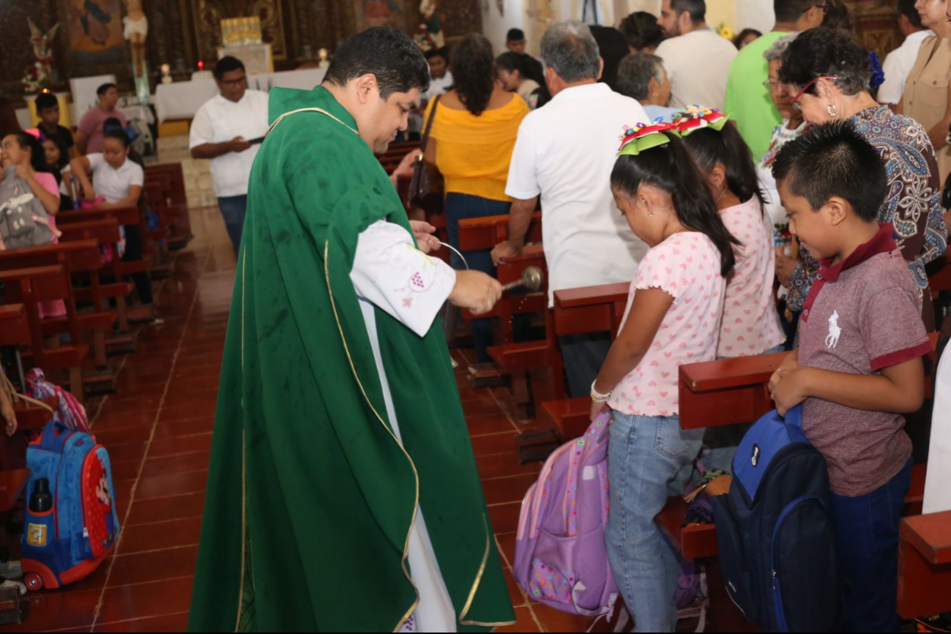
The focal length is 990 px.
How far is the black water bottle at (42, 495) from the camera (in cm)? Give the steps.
Edge pixels: (40, 478), (40, 512)
Actual size ≈ 11.0 cm
Apparent size = 512 - 478 = 34 px
Depth = focal length * actual size / apparent size = 990 * 11.0 / 34 = 320.3 cm
